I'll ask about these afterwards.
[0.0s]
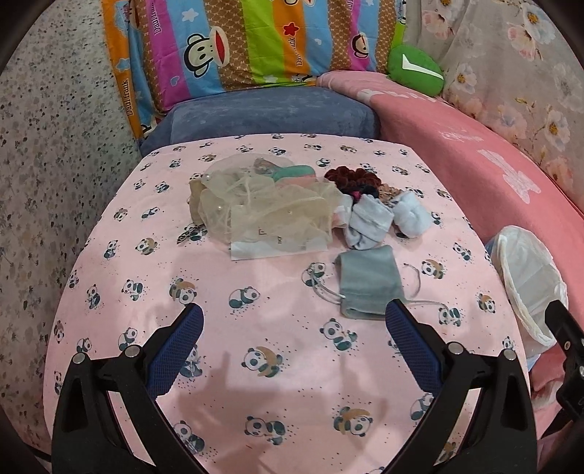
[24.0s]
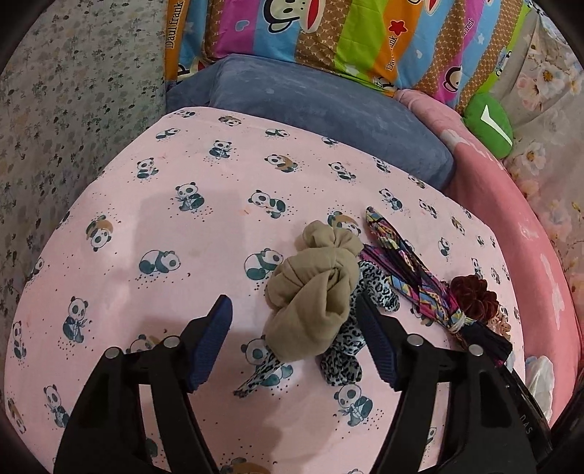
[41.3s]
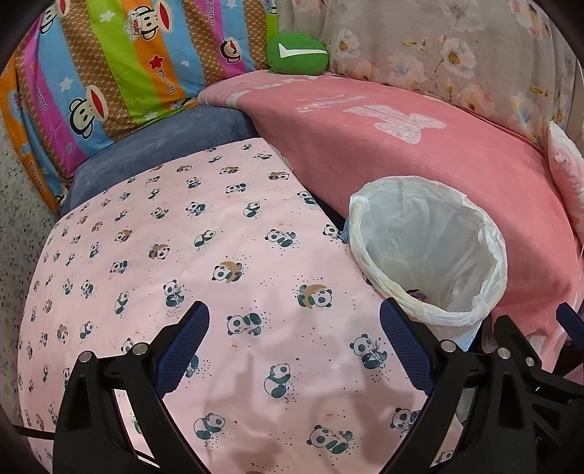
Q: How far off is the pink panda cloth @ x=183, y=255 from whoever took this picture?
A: 26.8 centimeters
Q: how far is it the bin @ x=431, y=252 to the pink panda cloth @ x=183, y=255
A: 43.7 centimeters
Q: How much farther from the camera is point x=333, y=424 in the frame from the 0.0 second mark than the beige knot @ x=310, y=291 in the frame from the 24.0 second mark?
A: 2.7 centimeters
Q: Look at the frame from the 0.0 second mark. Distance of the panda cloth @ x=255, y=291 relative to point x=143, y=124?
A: 92.3 centimeters
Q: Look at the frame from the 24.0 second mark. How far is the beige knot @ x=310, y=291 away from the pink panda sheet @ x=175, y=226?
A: 12.5 centimeters
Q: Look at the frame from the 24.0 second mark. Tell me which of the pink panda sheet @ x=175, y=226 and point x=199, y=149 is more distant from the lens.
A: point x=199, y=149
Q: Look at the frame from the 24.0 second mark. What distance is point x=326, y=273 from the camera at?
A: 12.3 centimeters
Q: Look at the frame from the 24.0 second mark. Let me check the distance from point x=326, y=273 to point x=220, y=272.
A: 8.0 centimeters
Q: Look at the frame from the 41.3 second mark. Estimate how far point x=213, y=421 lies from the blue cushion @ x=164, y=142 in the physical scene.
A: 76.5 centimeters
